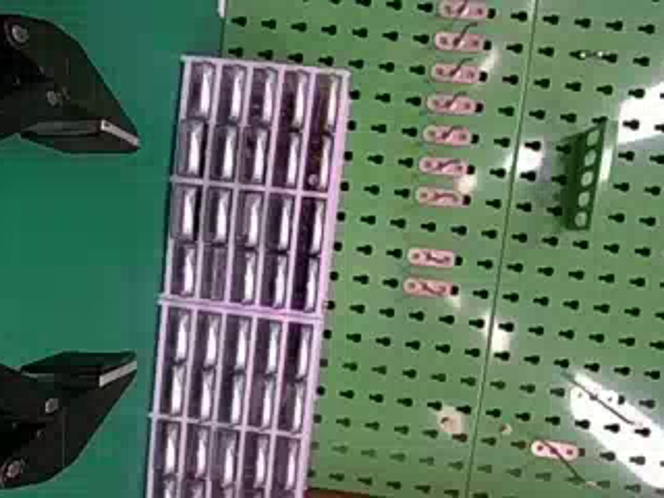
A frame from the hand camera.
Prompt: How far does the camera sit from the spot at pixel column 370, row 63?
Response: 71.4 centimetres

Prompt: Tell me the distance from the viewpoint to the small green rack at column 586, row 177.
Response: 69.3 centimetres

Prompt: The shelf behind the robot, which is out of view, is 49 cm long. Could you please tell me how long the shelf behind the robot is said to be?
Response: The shelf behind the robot is 49 cm long.

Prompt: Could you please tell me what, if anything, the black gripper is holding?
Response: Nothing

Prompt: Work out how far the spot at pixel column 405, row 399 is from the camera's viewpoint.
Response: 75.1 centimetres

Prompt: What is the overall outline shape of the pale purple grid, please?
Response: A long rectangle

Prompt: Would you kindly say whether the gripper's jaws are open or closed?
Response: The gripper's jaws are open.

